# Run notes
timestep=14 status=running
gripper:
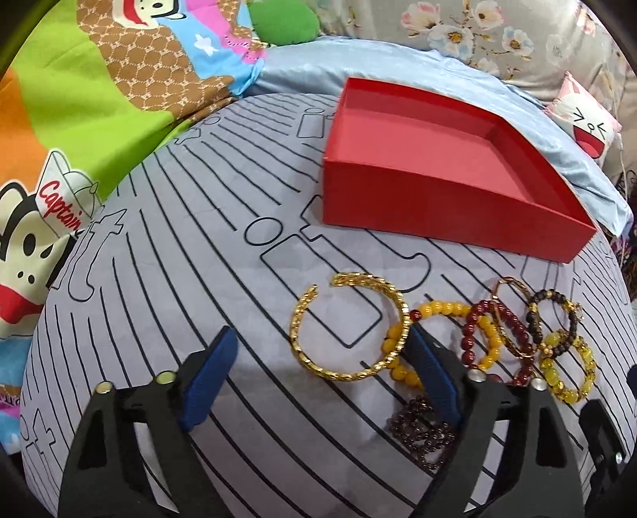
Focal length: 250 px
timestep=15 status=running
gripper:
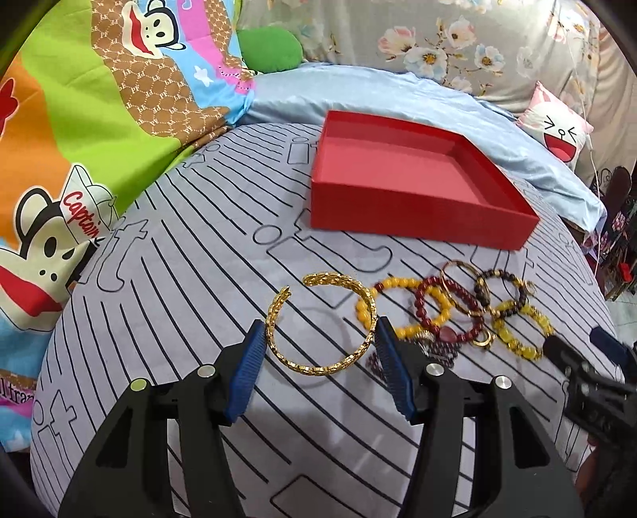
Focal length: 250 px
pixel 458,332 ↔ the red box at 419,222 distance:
0.10 m
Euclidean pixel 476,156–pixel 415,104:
0.33 m
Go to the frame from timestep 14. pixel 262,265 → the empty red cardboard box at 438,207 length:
0.11 m
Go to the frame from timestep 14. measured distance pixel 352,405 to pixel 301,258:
0.09 m
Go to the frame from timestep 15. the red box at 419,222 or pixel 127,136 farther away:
pixel 127,136
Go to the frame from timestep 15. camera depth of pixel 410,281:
0.18 m
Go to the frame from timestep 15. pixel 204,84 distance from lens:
0.37 m
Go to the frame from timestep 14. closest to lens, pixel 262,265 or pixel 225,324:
pixel 225,324
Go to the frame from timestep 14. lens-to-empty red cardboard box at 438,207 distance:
0.13 m
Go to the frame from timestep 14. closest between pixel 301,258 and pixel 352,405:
pixel 352,405
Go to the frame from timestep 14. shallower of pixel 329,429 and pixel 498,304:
pixel 329,429
